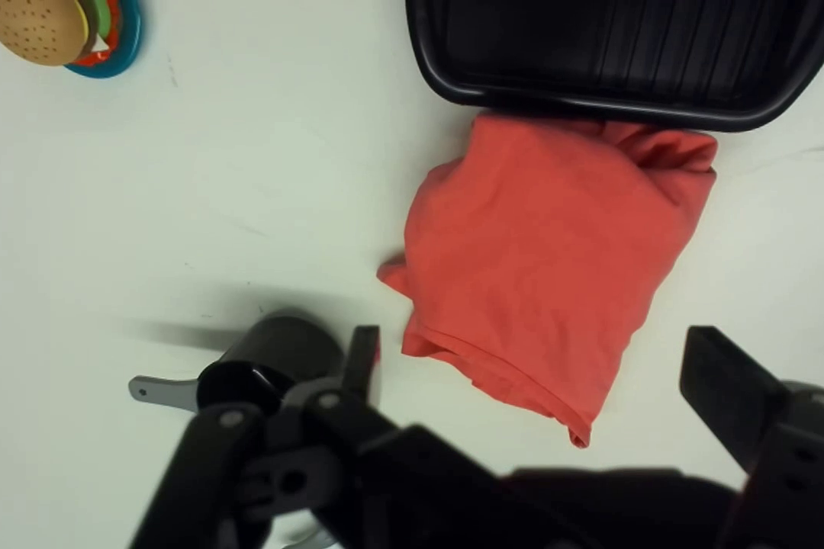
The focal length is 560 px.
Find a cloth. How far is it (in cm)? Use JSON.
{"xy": [554, 218], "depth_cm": 36.0}
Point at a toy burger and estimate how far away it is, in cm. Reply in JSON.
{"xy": [78, 35], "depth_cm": 37.9}
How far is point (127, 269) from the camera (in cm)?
52.9
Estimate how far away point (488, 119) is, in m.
0.336
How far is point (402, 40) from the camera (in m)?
0.395
